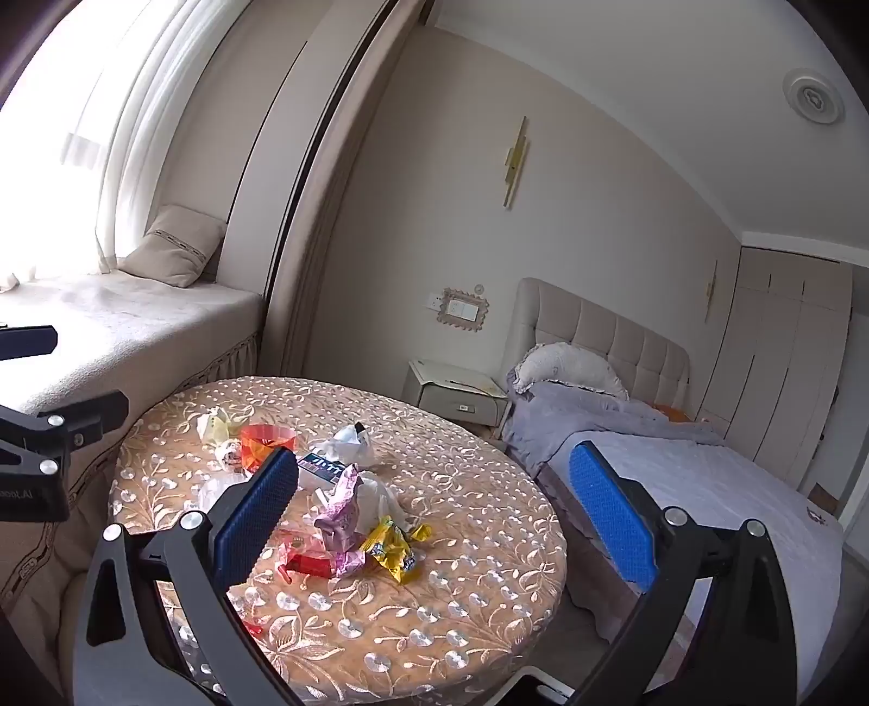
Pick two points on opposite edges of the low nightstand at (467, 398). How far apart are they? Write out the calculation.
Actual size ~ 52.3 cm
Edge pixels: (408, 371), (502, 415)
Apparent size = sqrt((502 - 408)**2 + (415 - 371)**2) = 104 px
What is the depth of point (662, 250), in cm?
204.5
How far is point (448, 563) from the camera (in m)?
0.38
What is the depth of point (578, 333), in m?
1.91
